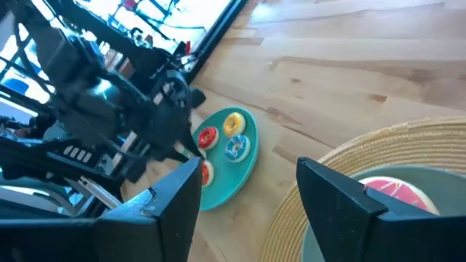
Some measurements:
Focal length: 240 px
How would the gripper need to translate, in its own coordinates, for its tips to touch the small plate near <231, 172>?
1.1cm to the left, 15.2cm down, 25.5cm forward

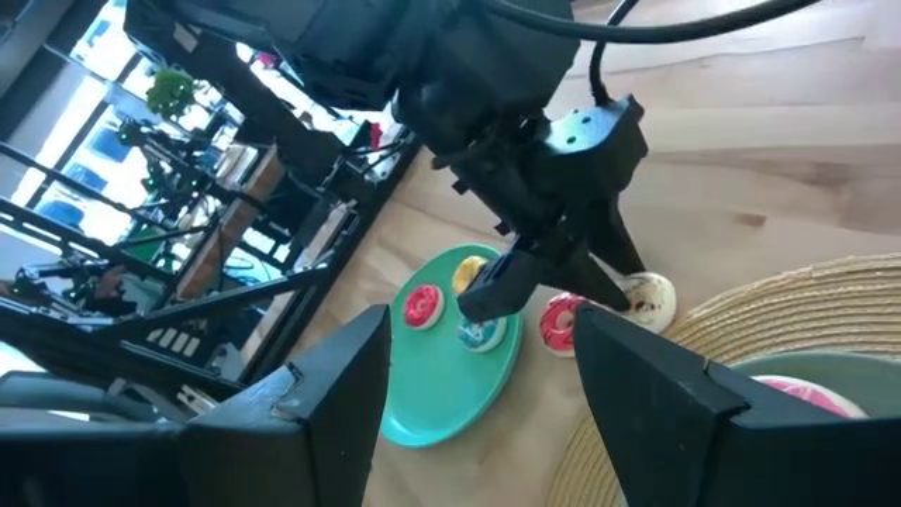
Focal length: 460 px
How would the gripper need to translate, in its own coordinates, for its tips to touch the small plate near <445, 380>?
1.4cm to the left, 20.1cm down, 25.4cm forward

